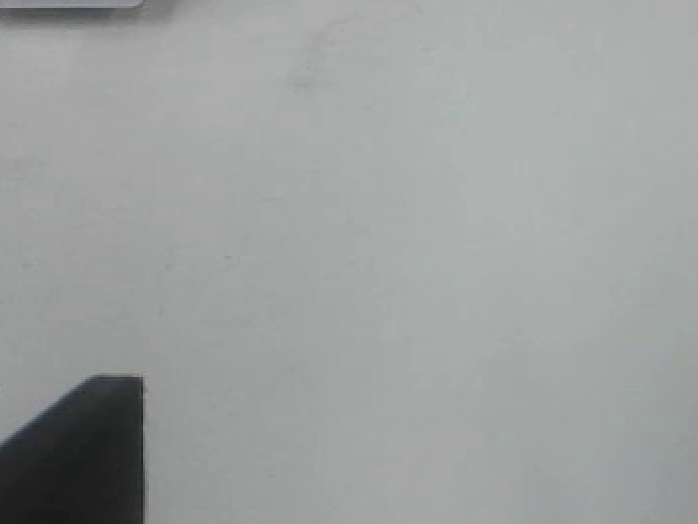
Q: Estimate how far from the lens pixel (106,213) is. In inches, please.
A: Roughly 18.0 in.
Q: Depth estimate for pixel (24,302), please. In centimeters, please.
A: Roughly 43.2 cm.
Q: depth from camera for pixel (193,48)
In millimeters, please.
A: Roughly 518 mm.
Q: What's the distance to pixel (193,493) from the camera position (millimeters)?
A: Roughly 380 mm.
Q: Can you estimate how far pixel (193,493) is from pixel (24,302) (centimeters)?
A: Roughly 11.6 cm.
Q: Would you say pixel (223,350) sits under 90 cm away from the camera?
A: Yes.
